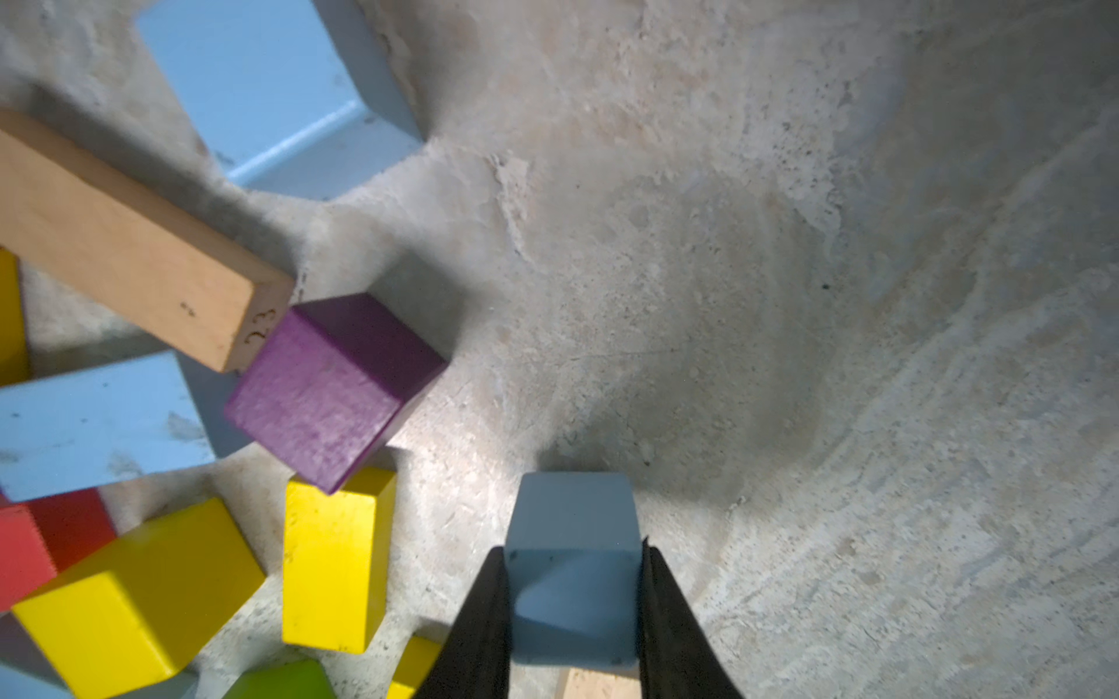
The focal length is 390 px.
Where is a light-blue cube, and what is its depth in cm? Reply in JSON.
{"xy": [573, 540], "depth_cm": 8.4}
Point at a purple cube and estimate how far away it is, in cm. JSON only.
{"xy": [335, 382], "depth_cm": 8.3}
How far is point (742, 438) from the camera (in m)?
0.116
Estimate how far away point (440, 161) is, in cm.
9.9
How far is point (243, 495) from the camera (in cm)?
12.0
